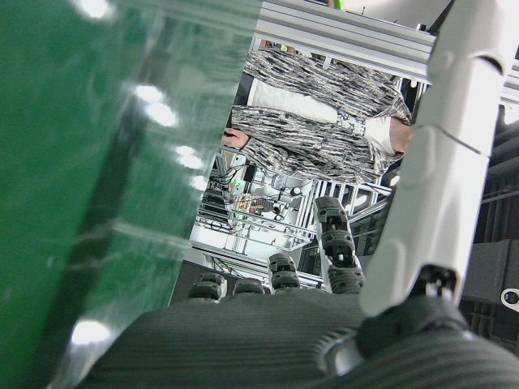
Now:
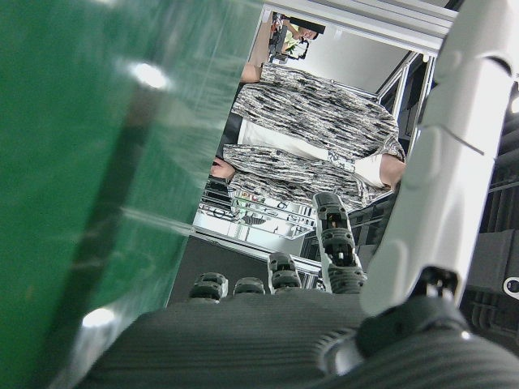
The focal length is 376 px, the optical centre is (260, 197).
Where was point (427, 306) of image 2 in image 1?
on the gripper
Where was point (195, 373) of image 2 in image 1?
on the gripper
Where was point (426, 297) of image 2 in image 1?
on the gripper
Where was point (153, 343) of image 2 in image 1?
on the gripper
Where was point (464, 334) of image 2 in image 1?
on the gripper
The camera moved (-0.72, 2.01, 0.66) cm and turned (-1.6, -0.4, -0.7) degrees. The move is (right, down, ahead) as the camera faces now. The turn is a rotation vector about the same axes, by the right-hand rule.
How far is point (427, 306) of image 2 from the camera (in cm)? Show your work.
In image 1: it moves with the camera, so can't triangulate
Depth ≈ 6.3 cm
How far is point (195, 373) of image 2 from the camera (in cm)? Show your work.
In image 1: it moves with the camera, so can't triangulate
Depth ≈ 7.2 cm
